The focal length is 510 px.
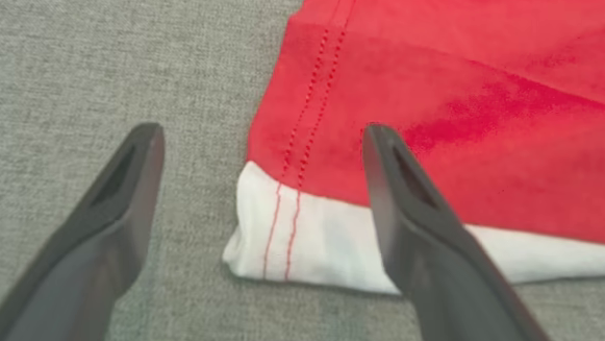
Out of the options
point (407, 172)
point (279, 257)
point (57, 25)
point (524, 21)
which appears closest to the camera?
point (407, 172)

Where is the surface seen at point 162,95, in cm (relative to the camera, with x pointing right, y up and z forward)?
(-3.9, 2.1, 13.8)

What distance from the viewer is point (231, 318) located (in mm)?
113

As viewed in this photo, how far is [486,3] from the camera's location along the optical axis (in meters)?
0.182

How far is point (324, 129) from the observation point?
0.140m

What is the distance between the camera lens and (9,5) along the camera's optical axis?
14.4 centimetres

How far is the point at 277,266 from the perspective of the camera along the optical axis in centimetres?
11.9

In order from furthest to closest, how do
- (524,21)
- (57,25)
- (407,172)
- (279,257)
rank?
(524,21)
(57,25)
(279,257)
(407,172)

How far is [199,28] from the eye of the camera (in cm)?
15.3

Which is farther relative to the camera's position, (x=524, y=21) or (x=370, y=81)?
(x=524, y=21)

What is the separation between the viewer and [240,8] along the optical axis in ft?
0.526

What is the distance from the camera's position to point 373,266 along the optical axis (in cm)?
12.3

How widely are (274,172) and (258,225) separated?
16 mm

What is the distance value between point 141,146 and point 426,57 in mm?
97

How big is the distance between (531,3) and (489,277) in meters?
0.143

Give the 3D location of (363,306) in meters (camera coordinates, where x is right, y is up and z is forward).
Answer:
(0.013, -0.030, 0.121)

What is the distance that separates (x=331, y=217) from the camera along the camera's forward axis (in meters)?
0.127

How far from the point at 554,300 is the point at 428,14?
9.4 centimetres

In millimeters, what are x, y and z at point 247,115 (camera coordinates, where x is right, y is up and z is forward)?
(-15, 15, 140)

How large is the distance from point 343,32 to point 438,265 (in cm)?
9.5

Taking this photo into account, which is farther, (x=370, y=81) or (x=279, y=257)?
(x=370, y=81)

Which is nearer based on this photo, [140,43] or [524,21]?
[140,43]

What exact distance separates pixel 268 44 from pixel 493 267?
9.9cm
